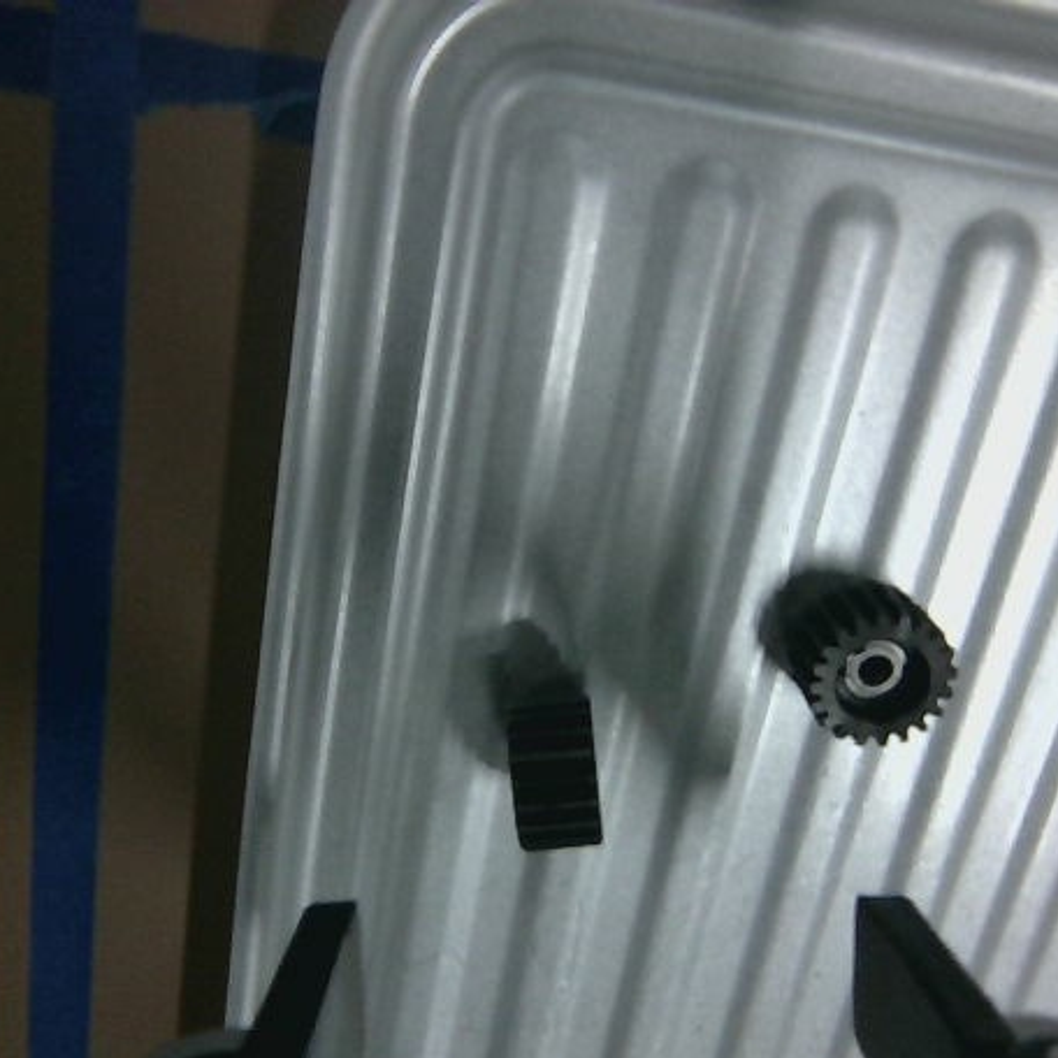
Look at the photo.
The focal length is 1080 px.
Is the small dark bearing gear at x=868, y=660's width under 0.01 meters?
No.
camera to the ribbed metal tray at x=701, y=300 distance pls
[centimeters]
Around 14.5 centimeters.
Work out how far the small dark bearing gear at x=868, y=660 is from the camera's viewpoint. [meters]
Around 0.154 meters.
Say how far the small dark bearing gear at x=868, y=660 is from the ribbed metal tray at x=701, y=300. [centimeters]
Around 5.6 centimeters.
